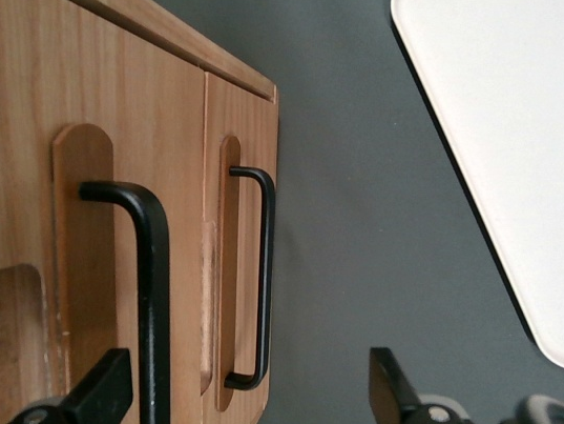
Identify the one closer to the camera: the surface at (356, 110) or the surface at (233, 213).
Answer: the surface at (233, 213)
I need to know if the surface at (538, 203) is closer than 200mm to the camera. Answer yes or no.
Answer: no
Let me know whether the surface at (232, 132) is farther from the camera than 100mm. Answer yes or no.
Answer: yes
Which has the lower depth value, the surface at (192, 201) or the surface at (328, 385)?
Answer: the surface at (192, 201)
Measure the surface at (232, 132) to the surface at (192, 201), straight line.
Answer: around 76mm
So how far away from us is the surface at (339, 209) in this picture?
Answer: around 404mm
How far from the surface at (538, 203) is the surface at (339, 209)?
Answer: around 173mm
